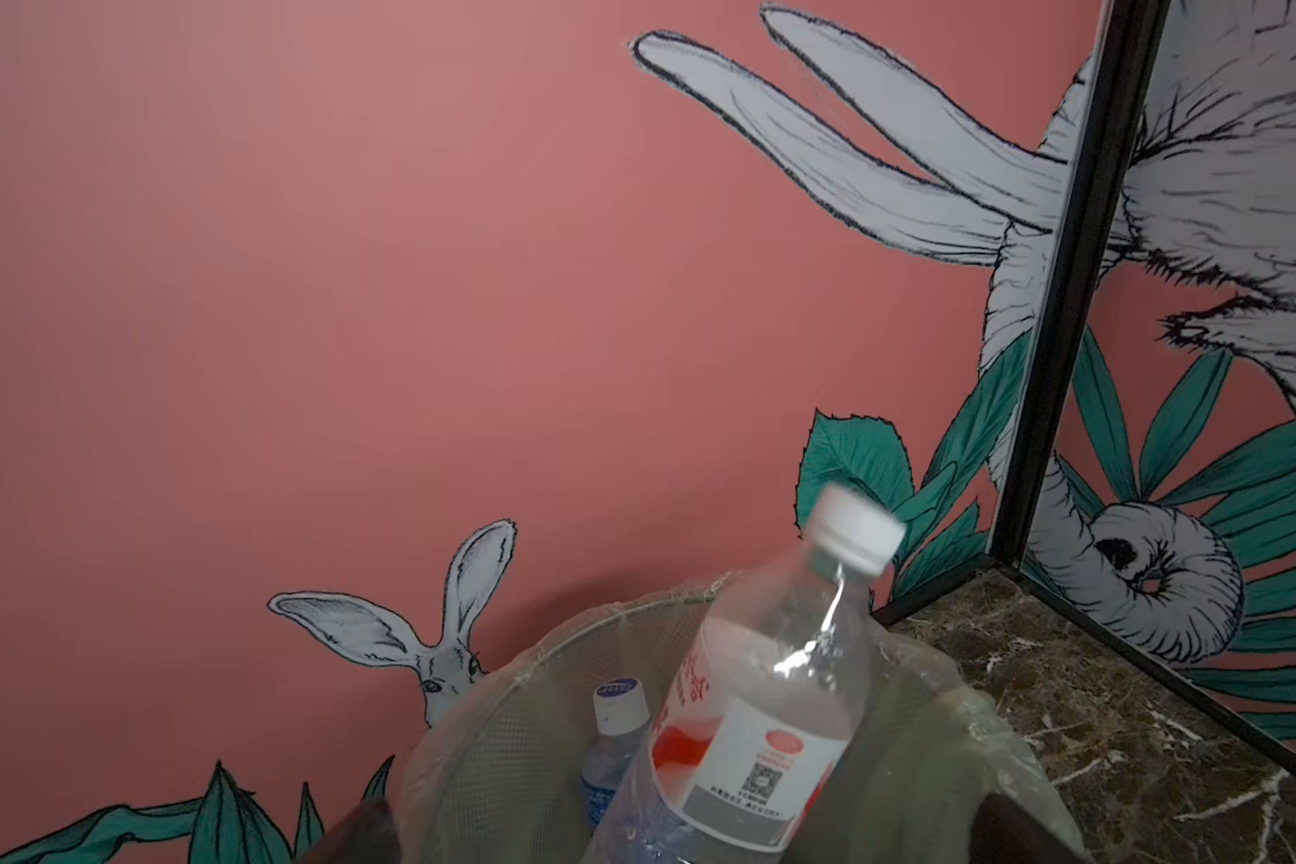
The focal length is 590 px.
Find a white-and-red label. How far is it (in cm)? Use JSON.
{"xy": [745, 768], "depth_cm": 22.5}
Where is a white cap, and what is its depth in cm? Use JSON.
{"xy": [617, 699], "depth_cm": 35.4}
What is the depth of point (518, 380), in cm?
41.2
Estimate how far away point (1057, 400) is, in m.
0.654
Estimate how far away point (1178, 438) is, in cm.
56.8
